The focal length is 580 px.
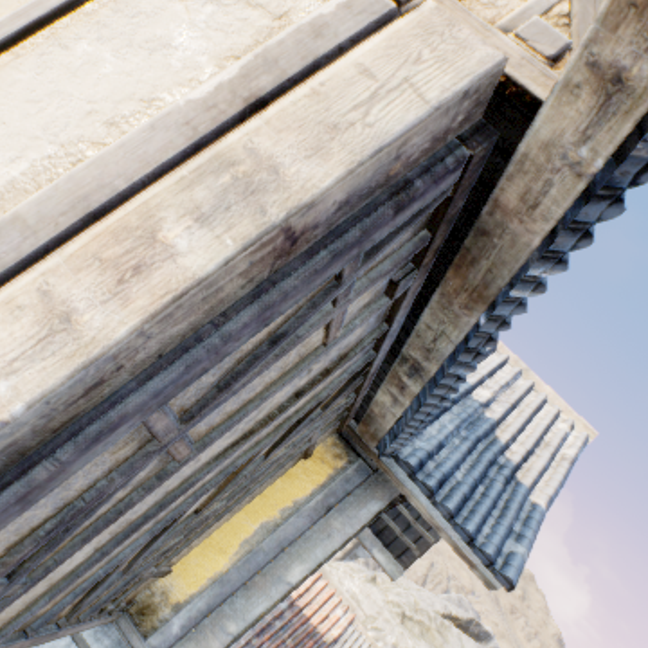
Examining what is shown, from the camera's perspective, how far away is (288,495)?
5.74 m

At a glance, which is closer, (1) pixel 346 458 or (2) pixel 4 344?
(2) pixel 4 344

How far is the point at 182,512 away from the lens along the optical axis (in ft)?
11.1

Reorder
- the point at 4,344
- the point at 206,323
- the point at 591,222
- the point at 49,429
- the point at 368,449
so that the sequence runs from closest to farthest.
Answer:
the point at 4,344 → the point at 49,429 → the point at 206,323 → the point at 591,222 → the point at 368,449

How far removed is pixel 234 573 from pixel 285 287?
4.38 m

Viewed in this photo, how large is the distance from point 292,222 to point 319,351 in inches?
47.3

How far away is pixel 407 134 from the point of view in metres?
1.82

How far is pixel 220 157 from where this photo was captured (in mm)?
1729

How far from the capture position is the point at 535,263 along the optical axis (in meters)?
2.37

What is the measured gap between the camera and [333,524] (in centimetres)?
575

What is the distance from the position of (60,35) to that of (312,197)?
3.43 ft

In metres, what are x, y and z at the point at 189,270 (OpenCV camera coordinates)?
(-0.38, -0.14, 1.57)

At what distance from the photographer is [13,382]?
55.1 inches

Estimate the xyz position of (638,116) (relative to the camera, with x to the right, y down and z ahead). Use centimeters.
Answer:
(80, -53, 168)

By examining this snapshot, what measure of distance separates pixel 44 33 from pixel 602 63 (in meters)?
1.68

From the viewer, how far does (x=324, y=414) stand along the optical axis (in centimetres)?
444

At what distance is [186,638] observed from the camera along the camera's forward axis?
5188mm

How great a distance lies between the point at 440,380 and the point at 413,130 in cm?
199

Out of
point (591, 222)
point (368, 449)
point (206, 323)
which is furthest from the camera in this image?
point (368, 449)

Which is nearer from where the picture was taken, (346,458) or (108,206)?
(108,206)

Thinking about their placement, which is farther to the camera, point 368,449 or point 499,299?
point 368,449

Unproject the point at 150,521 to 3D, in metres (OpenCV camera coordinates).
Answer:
(-0.94, 1.07, 2.95)

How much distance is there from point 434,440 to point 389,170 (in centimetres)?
464
